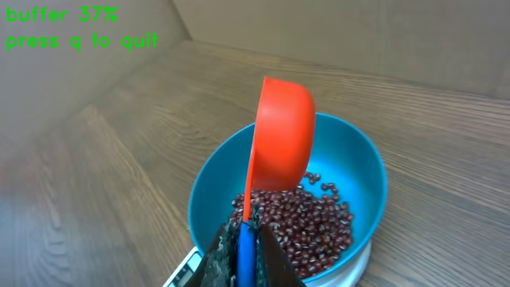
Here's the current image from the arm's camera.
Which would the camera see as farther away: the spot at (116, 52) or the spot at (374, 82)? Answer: the spot at (116, 52)
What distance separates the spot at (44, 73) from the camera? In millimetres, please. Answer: 725 mm
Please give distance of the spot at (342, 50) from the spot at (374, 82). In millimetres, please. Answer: 78 mm
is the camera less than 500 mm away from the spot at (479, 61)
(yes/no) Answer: yes
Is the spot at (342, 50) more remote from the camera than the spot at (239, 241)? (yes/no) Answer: yes
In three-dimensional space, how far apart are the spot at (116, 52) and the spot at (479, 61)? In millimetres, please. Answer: 885 mm
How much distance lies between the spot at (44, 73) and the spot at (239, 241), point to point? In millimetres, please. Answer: 902 mm
